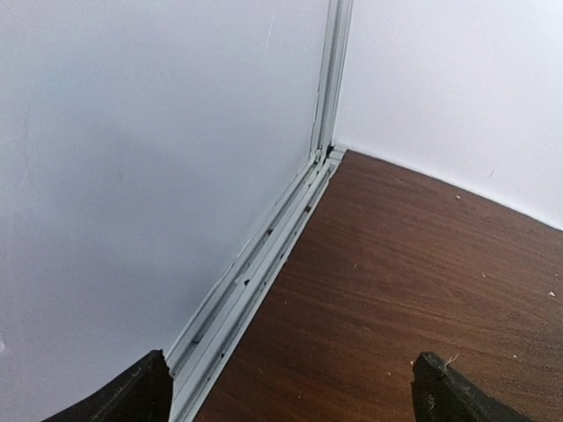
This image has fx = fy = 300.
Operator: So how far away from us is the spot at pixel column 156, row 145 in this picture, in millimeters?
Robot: approximately 161 mm
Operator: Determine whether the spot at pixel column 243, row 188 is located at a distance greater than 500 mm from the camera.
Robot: no
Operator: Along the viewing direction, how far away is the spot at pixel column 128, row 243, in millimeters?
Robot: approximately 162 mm
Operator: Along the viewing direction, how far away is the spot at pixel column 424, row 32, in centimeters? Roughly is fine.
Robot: approximately 35 cm
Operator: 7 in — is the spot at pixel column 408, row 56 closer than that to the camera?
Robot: no
